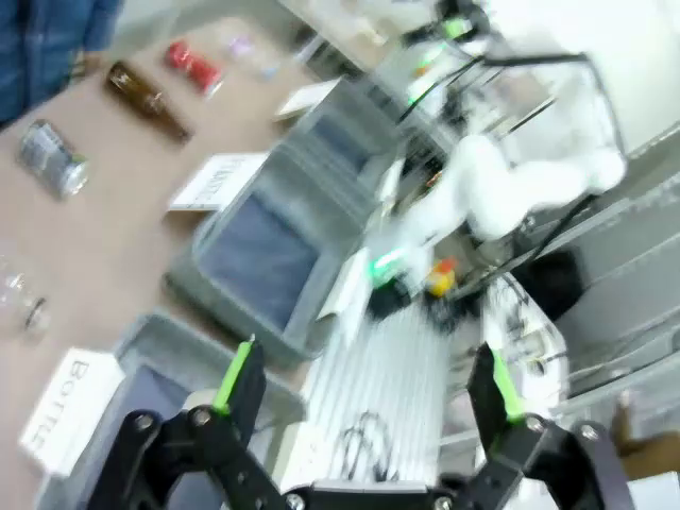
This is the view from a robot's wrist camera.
1. distance the dark can seen at <47, 156> and the point at <323, 292>
Approx. 466 mm
2. Okay, the point at <230, 307> versus the point at <277, 21>: which one's closer to the camera?
The point at <230, 307>
3. For the point at <323, 292> and the point at <92, 260>, whose distance to the camera is larger?
The point at <323, 292>
4. Farther one, the dark can seen at <47, 156> or the point at <412, 166>?
The point at <412, 166>
5. From where this photo was taken, how far away is the point at <71, 477>?
Approx. 280 mm
6. Compute the depth of the point at <41, 438> in camera coordinates.
Approx. 262 mm
7. Find the real distance, not the image one, between the point at <230, 307> and the point at <71, 477>.
Approx. 276 mm
8. How far do you reckon the point at <277, 21> is from the point at <92, 260>?
Approx. 3132 mm
